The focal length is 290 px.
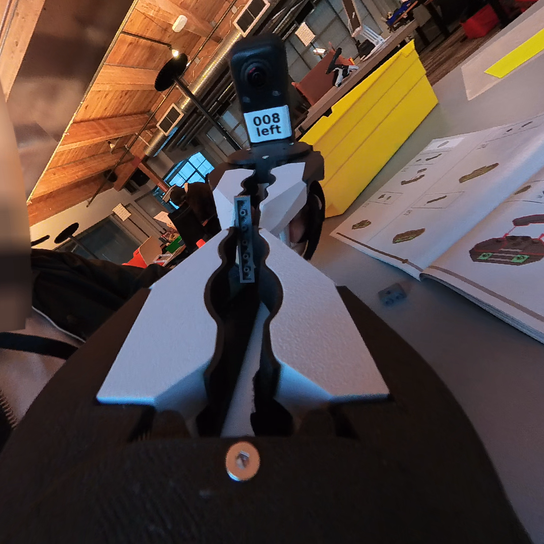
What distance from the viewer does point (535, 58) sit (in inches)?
14.04

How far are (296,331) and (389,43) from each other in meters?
1.740

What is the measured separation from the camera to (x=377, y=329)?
3.31 inches

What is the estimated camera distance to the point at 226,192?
0.190 m

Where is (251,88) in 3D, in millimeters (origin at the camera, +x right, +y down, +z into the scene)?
(-19, -151, 232)

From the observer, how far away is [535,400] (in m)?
0.130

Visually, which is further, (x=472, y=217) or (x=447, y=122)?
(x=447, y=122)

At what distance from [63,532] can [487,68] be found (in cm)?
62.8

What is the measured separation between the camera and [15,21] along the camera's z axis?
2271 mm

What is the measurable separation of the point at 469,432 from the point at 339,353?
0.028 metres

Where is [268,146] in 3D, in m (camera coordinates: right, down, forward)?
(-0.006, -0.117, 0.265)

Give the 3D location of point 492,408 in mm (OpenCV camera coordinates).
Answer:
(92, 58, 138)

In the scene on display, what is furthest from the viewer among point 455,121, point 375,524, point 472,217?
point 455,121

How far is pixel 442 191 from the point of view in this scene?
0.284 metres

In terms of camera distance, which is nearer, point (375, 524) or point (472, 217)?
point (375, 524)

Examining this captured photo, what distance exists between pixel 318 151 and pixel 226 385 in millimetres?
229

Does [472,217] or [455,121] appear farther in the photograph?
[455,121]

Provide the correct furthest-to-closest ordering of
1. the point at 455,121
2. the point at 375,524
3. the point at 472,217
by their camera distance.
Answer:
1. the point at 455,121
2. the point at 472,217
3. the point at 375,524

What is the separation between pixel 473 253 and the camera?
0.184 m

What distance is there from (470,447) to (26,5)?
12.506ft

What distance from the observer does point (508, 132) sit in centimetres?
28.0

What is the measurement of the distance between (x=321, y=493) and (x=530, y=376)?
0.134 metres

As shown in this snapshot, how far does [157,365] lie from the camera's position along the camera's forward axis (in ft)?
0.229
